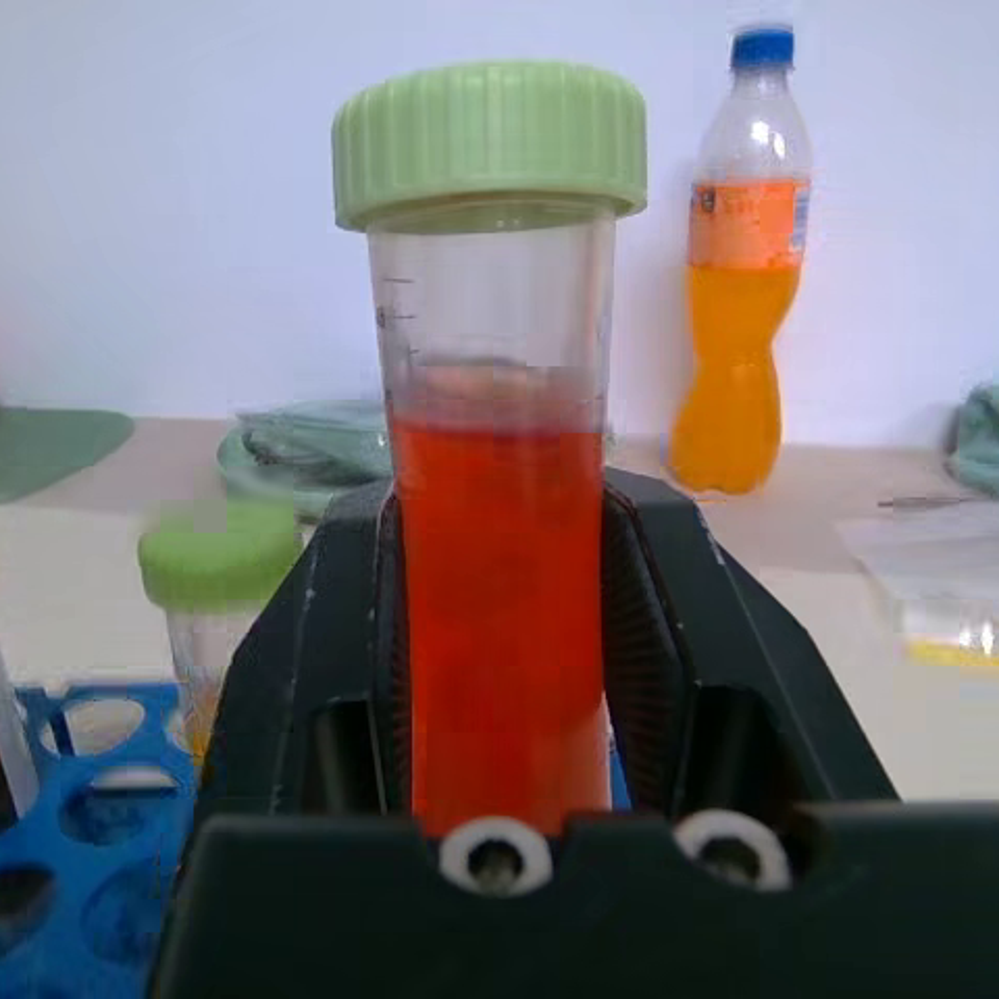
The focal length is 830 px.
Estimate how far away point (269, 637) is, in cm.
7.1
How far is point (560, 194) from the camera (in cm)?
7.2
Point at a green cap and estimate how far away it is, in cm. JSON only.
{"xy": [475, 125], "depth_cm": 6.9}
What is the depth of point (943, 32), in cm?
44.2
